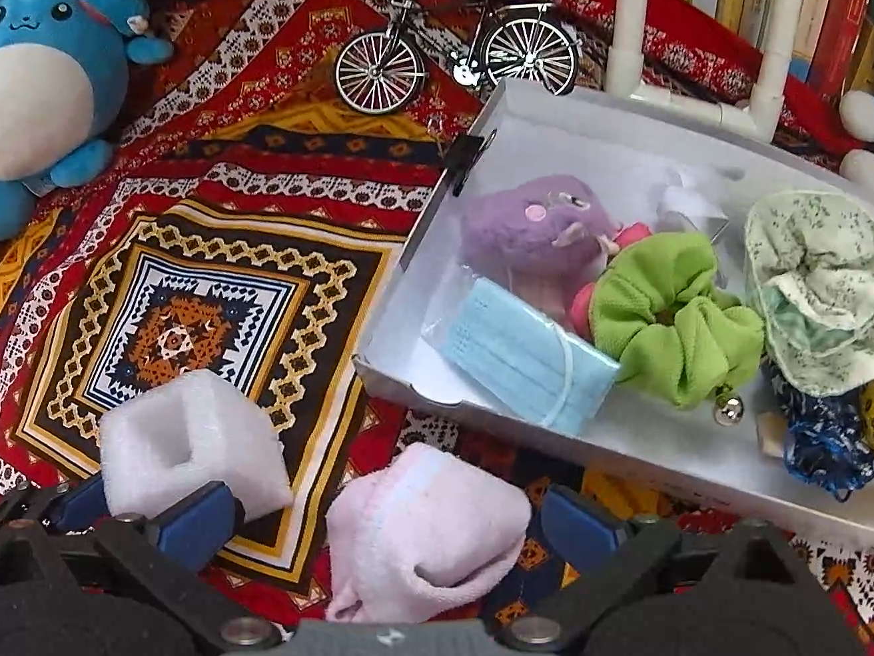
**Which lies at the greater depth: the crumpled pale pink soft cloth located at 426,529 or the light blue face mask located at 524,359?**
light blue face mask

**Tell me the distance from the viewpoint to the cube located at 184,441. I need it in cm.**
17.8

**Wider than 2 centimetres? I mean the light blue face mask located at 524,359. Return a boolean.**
true

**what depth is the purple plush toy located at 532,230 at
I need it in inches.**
7.7

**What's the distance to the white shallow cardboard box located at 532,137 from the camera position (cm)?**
28.6

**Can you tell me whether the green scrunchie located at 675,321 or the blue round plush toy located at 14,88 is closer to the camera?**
green scrunchie

